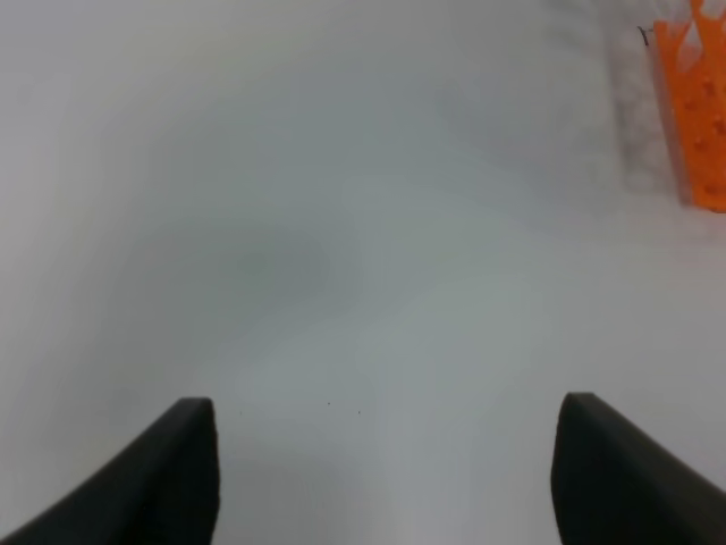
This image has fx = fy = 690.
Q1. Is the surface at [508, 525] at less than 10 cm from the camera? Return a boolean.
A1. False

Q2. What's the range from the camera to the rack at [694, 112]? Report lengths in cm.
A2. Approx. 39.7 cm.

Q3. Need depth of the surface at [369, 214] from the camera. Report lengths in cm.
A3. Approx. 37.9 cm.

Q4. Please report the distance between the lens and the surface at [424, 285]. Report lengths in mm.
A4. Approx. 365 mm.

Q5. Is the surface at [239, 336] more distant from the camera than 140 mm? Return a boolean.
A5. True

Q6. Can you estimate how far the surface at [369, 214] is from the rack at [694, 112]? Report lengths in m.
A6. Approx. 0.196 m.

